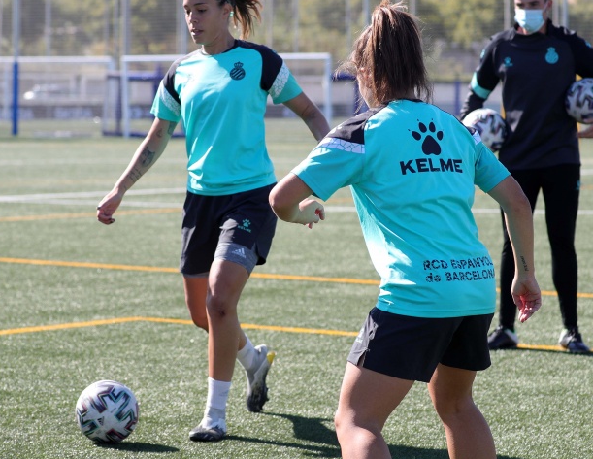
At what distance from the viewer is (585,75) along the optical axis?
7494 mm

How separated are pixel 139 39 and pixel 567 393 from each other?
131 feet

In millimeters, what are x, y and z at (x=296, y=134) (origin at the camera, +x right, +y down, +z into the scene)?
(0, -3146, 40664)

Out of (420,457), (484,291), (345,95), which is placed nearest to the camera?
(484,291)

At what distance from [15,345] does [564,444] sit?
3.59 m

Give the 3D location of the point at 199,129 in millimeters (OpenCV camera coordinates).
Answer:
(-453, -467, 5750)

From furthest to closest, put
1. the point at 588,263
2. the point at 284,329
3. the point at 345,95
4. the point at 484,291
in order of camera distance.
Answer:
the point at 345,95
the point at 588,263
the point at 284,329
the point at 484,291

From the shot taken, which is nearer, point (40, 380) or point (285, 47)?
point (40, 380)

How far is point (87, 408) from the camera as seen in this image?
5254 mm

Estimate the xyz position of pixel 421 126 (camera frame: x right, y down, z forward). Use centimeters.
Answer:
(38, -31, 368)

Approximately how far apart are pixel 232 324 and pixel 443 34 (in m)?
40.9

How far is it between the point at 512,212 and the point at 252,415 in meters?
2.34

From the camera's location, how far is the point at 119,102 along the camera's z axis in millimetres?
39530

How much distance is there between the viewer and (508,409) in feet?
19.0

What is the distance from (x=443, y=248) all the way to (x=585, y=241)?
9106 millimetres

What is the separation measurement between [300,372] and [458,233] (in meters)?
3.11

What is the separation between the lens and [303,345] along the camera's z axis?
7363 mm

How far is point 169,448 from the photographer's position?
519 cm

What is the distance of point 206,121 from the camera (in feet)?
18.7

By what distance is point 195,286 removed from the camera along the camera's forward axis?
19.2 feet

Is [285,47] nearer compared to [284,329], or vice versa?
[284,329]

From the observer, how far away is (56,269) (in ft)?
35.1
